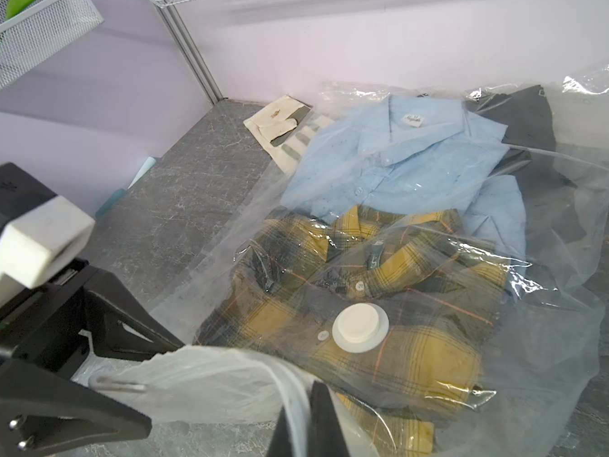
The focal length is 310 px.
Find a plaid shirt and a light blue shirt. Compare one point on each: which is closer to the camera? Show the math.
Plaid shirt: at (401, 263), depth: about 33.8 cm
Light blue shirt: at (410, 155), depth: about 42.0 cm
Depths: 33.8 < 42.0
Closer: plaid shirt
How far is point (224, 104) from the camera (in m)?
0.848
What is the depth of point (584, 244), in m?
0.327
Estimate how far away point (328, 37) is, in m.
0.574
